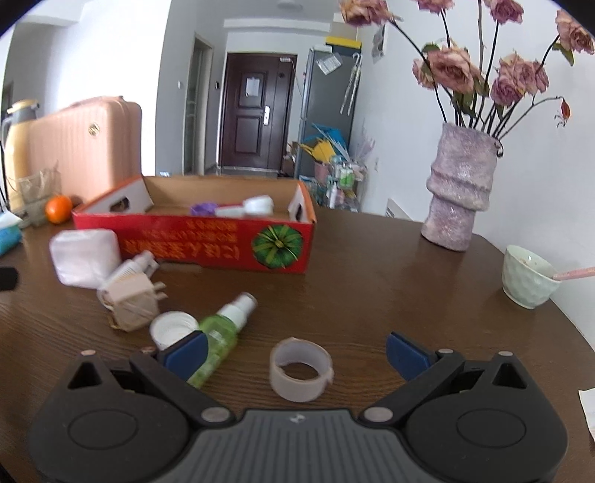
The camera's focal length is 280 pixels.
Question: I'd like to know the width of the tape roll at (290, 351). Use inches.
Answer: approx. 1.8 inches

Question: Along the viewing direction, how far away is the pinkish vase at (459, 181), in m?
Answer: approx. 0.416 meters

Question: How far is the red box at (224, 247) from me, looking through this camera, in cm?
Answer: approx. 31.5 centimeters

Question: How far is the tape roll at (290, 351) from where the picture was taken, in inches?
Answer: approx. 8.2 inches

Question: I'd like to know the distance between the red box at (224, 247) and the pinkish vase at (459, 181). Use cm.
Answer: approx. 40.8 centimeters

